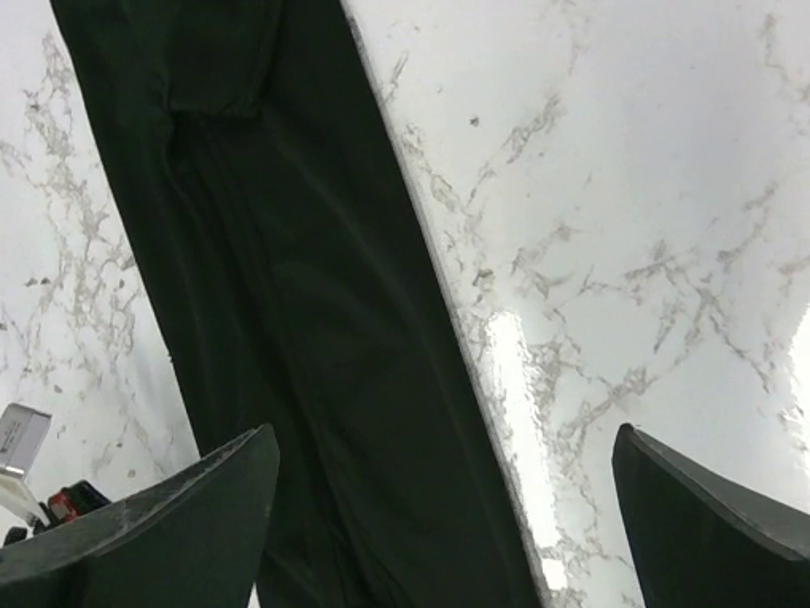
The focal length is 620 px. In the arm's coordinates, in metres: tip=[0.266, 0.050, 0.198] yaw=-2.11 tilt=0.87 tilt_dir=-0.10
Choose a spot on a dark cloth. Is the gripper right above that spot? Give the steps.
Dark cloth: pixel (253, 172)
Going straight down, the gripper lands at: (610, 363)
Gap right in the picture ≈ -0.221 m
Gap up in the picture ≈ 0.112 m
Picture right, in the arm's axes = (cos(yaw), sin(yaw)) = (cos(-2.11), sin(-2.11)) = (-0.513, -0.858)
Picture up, in the arm's axes = (-sin(yaw), cos(yaw)) = (0.858, -0.513)
Move = gap right × picture right + gap up × picture up = -0.221 × (-0.513, -0.858) + 0.112 × (0.858, -0.513) = (0.209, 0.132) m
Goal = tip + move = (0.266, 0.050) + (0.209, 0.132) = (0.475, 0.182) m
Distance to move = √(0.209² + 0.132²) = 0.247 m
Lined up (within 0.02 m)? 0.247 ≥ 0.02, so no
